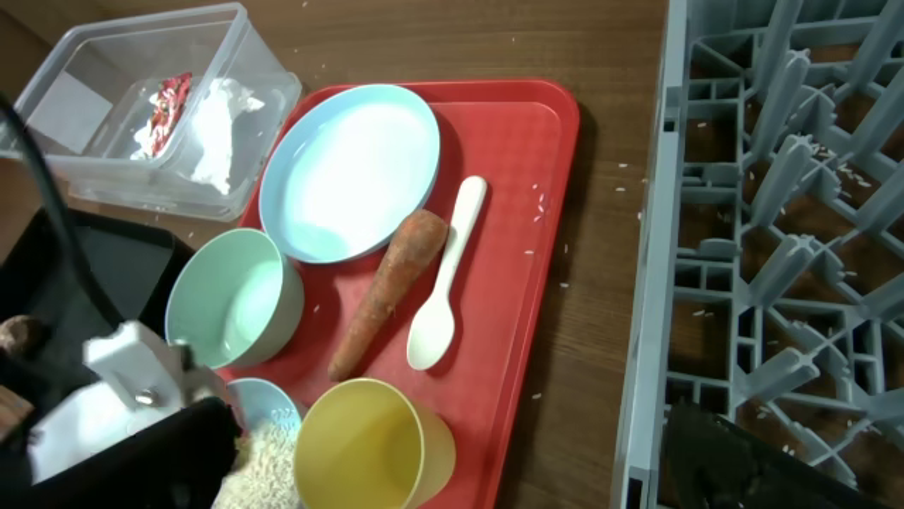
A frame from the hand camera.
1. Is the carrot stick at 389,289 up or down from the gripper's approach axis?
Move down.
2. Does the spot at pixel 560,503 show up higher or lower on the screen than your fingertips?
In the 2D image, the spot at pixel 560,503 appears lower than the fingertips.
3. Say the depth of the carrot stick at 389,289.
Roughly 13.2 in from the viewpoint.
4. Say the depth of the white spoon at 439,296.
Roughly 13.2 in from the viewpoint.
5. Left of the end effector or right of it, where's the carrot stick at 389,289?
Pretty sure it's left.
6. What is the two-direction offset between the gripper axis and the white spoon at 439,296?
You'd move 0.3 in to the left and 3.8 in down.
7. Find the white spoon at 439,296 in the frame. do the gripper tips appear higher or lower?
In the frame, the gripper tips appear lower than the white spoon at 439,296.
